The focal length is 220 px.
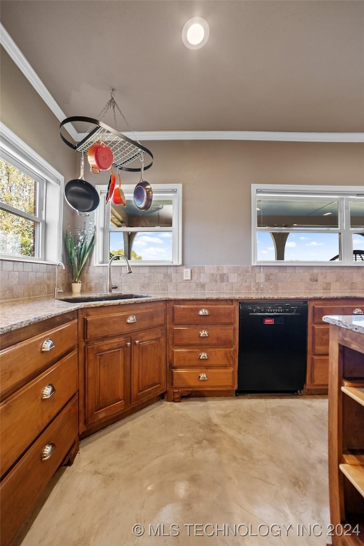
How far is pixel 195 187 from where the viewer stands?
254 centimetres

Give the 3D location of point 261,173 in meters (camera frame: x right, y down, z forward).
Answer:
(0.95, -1.17, 2.57)

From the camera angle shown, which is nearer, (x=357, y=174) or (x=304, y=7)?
(x=304, y=7)

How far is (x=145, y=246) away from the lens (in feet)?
8.46

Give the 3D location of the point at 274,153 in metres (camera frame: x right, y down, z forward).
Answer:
(1.10, -1.42, 2.57)

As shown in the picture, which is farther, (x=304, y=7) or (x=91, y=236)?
(x=91, y=236)

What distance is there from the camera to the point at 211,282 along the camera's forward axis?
2520mm

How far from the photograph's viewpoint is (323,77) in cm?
179

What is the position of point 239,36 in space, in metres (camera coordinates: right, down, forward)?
(0.39, -1.61, 1.48)

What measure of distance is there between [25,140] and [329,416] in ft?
8.56

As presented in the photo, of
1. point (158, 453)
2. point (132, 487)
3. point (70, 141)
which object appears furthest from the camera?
point (70, 141)

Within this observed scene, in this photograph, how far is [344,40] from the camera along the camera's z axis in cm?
152

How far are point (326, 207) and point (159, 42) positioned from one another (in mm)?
2385

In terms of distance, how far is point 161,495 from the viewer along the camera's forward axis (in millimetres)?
1090

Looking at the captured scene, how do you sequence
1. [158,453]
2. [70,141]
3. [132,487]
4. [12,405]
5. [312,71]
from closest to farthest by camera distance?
[12,405] < [132,487] < [158,453] < [312,71] < [70,141]

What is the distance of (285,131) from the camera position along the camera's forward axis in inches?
97.7

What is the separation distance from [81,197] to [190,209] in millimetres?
1166

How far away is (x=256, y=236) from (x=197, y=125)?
1380mm

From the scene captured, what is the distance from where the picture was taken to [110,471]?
123 centimetres

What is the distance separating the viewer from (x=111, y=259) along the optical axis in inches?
85.5

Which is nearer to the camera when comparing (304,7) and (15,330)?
(15,330)

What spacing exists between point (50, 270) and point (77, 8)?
184cm

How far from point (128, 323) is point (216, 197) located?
1761 mm
